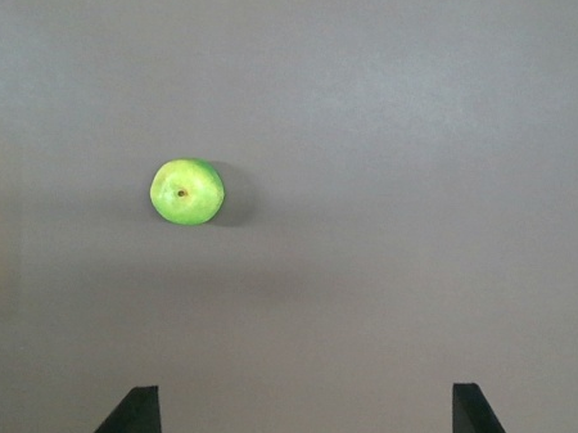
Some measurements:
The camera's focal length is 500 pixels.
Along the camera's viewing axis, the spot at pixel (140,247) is 25.8 in out.
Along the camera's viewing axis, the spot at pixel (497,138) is 23.6 in out.
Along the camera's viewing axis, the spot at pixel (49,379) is 27.1 in out.
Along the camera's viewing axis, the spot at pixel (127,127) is 24.9 in out.
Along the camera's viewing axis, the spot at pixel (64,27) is 24.4 in out.
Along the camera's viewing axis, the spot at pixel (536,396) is 25.4 in out.
